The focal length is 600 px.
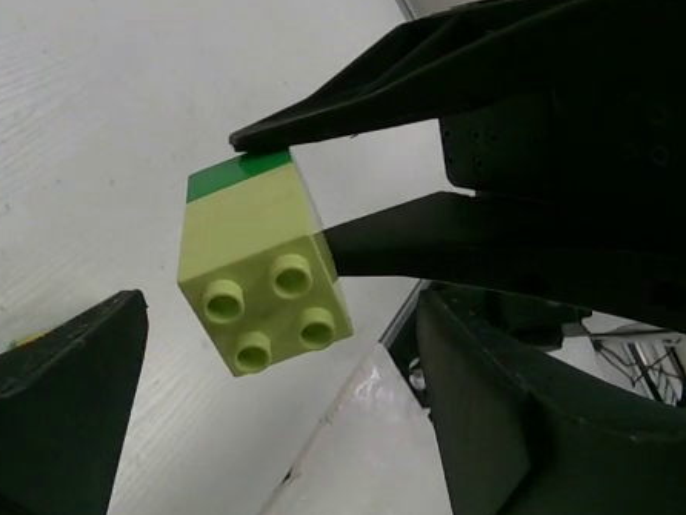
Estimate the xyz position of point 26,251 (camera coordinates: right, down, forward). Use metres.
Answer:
(-0.180, -0.003, 0.330)

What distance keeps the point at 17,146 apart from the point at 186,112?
0.424ft

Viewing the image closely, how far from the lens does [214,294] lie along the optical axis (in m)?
0.127

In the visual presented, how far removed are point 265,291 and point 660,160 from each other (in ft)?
0.339

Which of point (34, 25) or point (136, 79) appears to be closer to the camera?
point (34, 25)

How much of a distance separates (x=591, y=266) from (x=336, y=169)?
40.1 centimetres

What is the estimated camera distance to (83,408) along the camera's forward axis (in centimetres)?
10.6

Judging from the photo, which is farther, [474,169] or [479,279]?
[474,169]

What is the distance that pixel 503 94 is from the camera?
0.497 ft

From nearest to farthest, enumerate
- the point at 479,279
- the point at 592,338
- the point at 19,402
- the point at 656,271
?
the point at 19,402 → the point at 656,271 → the point at 479,279 → the point at 592,338

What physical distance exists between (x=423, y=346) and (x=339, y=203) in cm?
40.4

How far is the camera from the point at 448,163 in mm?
221

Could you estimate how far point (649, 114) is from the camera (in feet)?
0.497

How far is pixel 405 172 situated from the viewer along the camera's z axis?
0.624m

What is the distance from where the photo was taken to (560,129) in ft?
0.574

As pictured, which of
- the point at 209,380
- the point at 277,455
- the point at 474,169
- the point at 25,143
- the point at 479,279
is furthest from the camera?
the point at 277,455

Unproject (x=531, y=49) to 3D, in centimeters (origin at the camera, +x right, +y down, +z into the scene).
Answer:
(4.5, -4.9, 14.4)

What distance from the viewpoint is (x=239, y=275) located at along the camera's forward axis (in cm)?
13.0

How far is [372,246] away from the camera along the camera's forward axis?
0.578 ft

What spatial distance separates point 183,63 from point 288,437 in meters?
0.288

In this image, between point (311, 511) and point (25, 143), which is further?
point (311, 511)

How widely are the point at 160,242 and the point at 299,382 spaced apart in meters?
0.153

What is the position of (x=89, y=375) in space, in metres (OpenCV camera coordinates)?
(-0.047, 0.022, 0.108)
